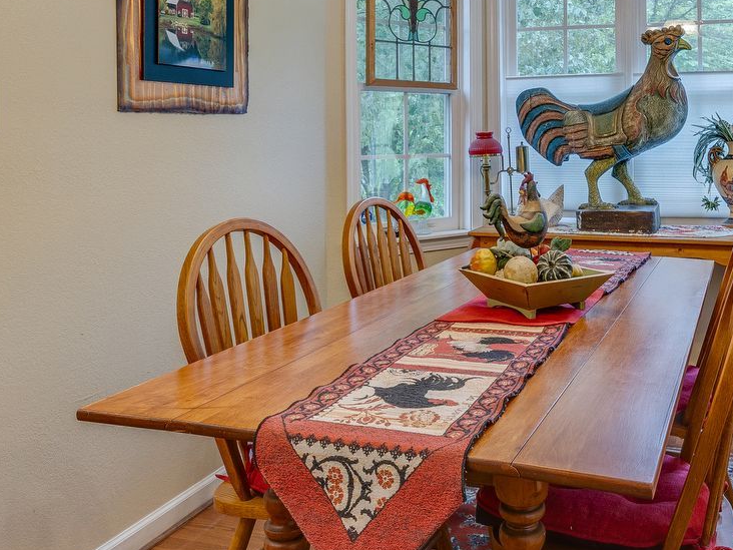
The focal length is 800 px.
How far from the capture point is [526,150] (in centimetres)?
365

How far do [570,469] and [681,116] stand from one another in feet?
8.37

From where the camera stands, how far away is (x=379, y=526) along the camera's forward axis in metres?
1.17

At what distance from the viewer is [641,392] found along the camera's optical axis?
4.27 ft

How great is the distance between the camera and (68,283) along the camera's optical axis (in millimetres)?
2266

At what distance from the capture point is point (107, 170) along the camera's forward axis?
2.34m

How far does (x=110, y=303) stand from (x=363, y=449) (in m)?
1.42

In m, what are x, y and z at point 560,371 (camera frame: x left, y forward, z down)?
(-0.36, 1.45, 0.17)

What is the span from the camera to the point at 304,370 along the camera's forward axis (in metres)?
1.52

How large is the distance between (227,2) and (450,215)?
158 cm

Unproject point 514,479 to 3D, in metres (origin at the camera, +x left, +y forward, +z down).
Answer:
(-0.22, 1.19, 0.29)

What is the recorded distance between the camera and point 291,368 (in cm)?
154

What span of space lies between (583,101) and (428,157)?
802 mm

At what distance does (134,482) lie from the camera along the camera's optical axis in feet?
8.39

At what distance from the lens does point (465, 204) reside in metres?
3.83

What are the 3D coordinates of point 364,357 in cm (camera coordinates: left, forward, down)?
(-1, 158, 15)

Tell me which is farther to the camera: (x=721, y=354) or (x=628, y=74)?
(x=628, y=74)

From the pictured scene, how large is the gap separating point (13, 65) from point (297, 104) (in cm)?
129

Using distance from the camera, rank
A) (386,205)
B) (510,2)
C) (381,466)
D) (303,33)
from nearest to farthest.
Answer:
(381,466) < (386,205) < (303,33) < (510,2)

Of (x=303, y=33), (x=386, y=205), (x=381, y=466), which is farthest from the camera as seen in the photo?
(x=303, y=33)

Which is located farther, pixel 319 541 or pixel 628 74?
pixel 628 74

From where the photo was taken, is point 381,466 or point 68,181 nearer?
point 381,466

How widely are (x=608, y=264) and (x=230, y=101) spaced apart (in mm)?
1371
